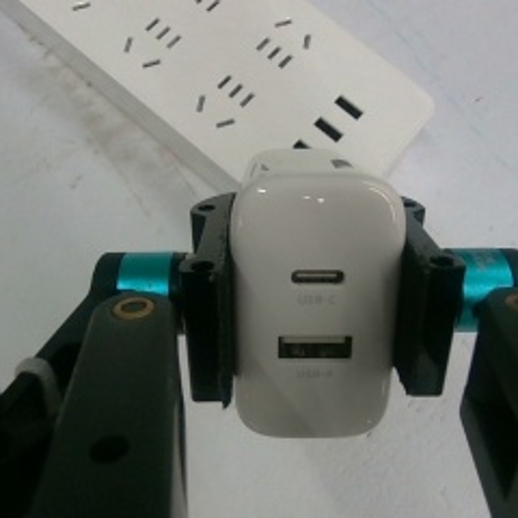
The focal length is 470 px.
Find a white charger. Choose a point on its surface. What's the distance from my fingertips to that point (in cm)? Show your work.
Where the fingertips would meet: pixel (301, 285), depth: about 11.2 cm
White charger: pixel (318, 212), depth: about 9.2 cm
Ahead = object depth - fingertip depth = 9.2 - 11.2 = -2.0 cm
Right of the fingertips: about 0.2 cm
Down from the fingertips: about -1.5 cm
Distance = sqrt(ahead^2 + right^2 + down^2) = sqrt((-2.0)^2 + 0.2^2 + (-1.5)^2) = 2.5 cm
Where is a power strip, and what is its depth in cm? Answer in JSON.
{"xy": [240, 78], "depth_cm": 19.9}
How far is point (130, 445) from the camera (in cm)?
5.0
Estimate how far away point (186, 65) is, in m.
0.199
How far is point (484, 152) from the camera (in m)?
0.230
